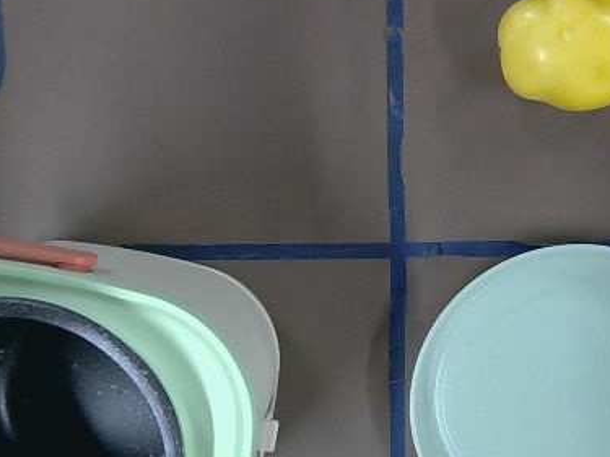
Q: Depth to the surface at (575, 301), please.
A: about 45.3 cm
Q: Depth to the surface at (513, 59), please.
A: about 42.2 cm
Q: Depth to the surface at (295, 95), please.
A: about 47.2 cm
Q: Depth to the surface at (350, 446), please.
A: about 48.6 cm
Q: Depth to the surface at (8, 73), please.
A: about 48.9 cm
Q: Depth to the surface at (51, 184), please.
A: about 49.2 cm
